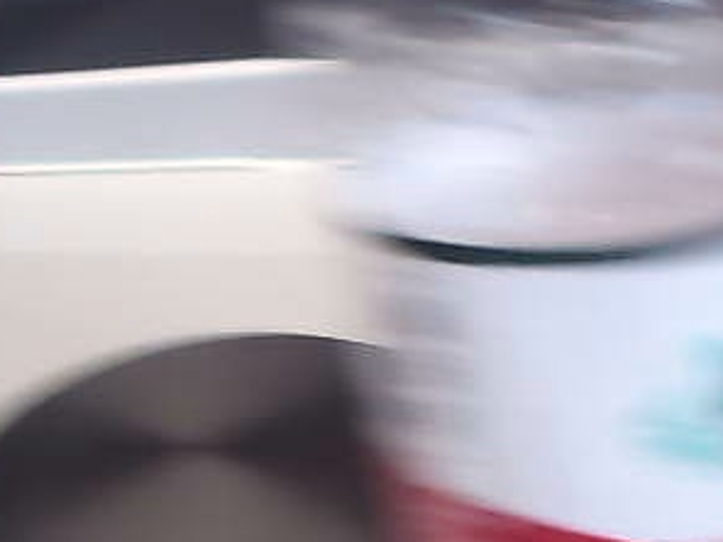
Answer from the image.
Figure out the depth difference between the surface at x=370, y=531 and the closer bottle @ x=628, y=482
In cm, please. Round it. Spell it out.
sixteen centimetres
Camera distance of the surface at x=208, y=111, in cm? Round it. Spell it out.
sixty-three centimetres
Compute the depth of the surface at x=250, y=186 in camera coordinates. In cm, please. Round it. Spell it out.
sixty-one centimetres
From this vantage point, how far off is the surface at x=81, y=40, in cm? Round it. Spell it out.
sixty-six centimetres
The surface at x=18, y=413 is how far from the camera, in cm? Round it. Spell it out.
thirty-nine centimetres
